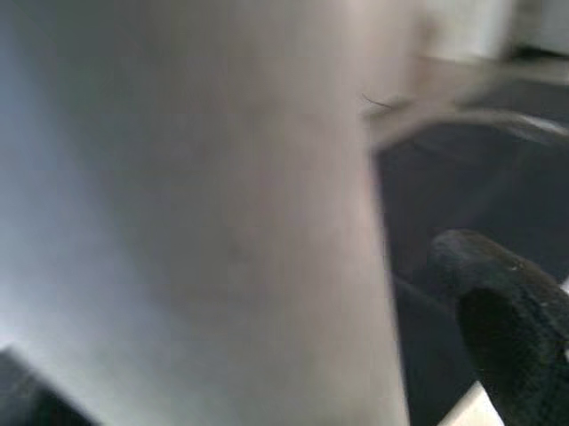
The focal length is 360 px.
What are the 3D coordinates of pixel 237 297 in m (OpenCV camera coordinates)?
(-0.010, 0.019, 0.076)

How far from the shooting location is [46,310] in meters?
0.05

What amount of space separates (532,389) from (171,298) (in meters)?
0.07

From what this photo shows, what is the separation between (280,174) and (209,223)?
17 millimetres

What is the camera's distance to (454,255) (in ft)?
0.22

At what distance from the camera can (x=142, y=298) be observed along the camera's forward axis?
0.224ft

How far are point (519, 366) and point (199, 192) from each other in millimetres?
66

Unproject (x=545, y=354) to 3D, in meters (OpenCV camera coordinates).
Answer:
(0.044, 0.024, 0.060)

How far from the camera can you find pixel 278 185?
63mm

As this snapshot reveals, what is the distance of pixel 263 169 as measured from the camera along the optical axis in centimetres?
6.0

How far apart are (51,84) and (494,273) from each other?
0.07 metres

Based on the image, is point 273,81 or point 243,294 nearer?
point 273,81

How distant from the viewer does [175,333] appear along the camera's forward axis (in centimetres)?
5.1

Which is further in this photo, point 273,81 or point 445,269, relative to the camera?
point 445,269

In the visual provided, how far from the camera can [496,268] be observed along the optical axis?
6.1 cm

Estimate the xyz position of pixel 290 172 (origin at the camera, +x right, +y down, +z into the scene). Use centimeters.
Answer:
(0.1, -0.6, 6.0)

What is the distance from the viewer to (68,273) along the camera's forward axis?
0.06m

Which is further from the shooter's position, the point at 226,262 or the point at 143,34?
the point at 226,262

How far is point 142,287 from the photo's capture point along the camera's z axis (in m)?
0.07

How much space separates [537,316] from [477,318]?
0.01 m
